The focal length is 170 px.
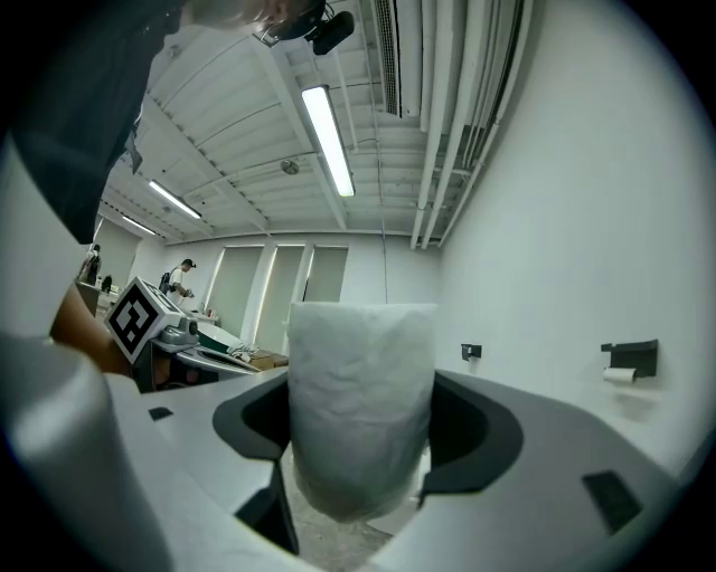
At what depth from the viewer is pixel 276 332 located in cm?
271.4

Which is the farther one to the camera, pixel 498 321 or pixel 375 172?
pixel 375 172

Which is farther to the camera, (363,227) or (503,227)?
(363,227)

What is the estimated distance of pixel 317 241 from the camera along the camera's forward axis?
298.2 centimetres

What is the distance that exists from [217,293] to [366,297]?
339.6 centimetres

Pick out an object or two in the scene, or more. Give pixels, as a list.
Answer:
- new white toilet paper roll (360, 401)
- holder (631, 358)

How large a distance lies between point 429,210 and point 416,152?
891 mm

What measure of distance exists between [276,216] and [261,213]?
0.319 m

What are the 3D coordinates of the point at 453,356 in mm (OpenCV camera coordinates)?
(980, 760, 1583)

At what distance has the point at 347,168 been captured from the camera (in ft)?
4.778

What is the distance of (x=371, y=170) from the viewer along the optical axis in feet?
5.799

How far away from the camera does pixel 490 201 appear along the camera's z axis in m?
1.092

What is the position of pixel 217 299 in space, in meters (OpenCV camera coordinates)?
(-3.205, 0.331, 3.121)

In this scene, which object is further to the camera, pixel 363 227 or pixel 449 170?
pixel 363 227

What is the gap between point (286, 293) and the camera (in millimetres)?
2895

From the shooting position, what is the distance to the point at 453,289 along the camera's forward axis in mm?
1879

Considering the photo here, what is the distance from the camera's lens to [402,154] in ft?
4.974

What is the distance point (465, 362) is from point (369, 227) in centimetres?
226.4
